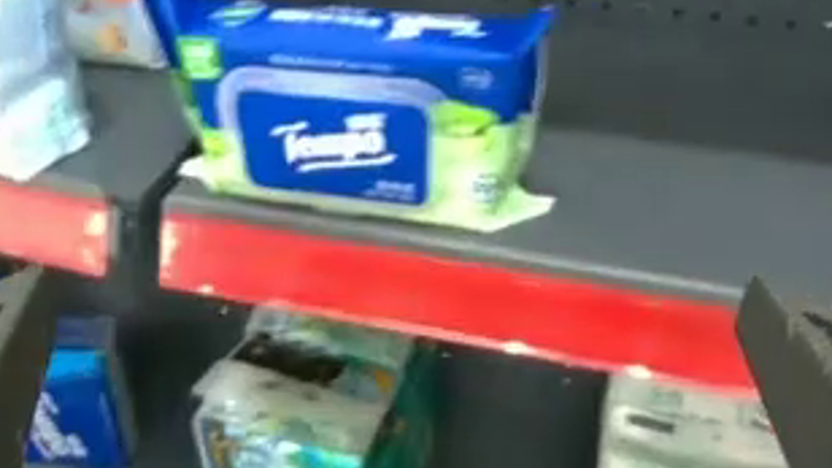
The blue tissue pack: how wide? roughly 9.5 centimetres
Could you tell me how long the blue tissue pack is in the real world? roughly 16.8 centimetres
